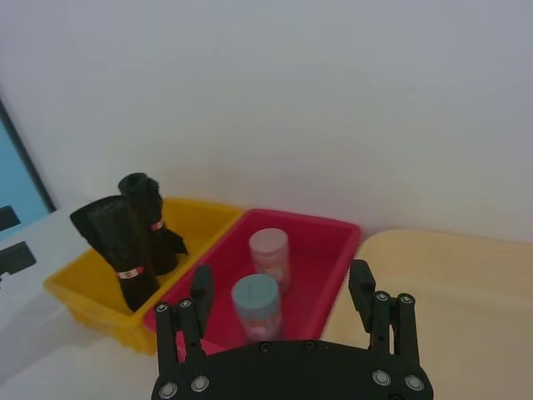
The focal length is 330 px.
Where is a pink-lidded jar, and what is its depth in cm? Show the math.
Location: (269, 243)
Endpoints: (254, 261), (288, 259)
Size in the image = √((288 - 254)² + (261 - 259)²) = 34 px
Real size ≈ 4.3 cm
Depth = focal length · real size / size in the image = 330 · 4.3 / 34 = 41.7 cm
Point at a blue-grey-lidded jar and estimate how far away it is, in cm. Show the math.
Location: (256, 293)
Endpoints: (235, 308), (280, 306)
Size in the image = √((280 - 235)² + (308 - 306)²) = 45 px
Real size ≈ 4.6 cm
Depth = focal length · real size / size in the image = 330 · 4.6 / 45 = 33.7 cm
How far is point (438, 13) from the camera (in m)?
0.30
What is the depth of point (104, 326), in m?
0.41
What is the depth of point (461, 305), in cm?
39.1
